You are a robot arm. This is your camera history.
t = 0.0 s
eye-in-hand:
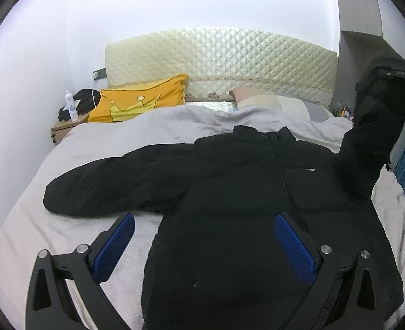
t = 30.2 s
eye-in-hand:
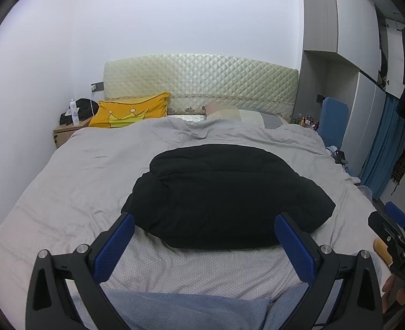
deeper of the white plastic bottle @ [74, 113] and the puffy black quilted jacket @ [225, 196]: white plastic bottle
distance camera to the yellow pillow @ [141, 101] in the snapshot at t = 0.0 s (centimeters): 83.5
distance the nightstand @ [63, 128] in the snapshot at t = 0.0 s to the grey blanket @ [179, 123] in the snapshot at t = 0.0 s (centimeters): 91.7
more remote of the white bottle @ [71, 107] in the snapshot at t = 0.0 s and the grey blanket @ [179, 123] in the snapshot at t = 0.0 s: white bottle
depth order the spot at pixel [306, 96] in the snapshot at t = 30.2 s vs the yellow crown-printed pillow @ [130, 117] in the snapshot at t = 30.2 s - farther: spot at pixel [306, 96] in the snapshot at t = 30.2 s
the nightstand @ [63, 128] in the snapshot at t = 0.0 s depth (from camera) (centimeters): 82.4
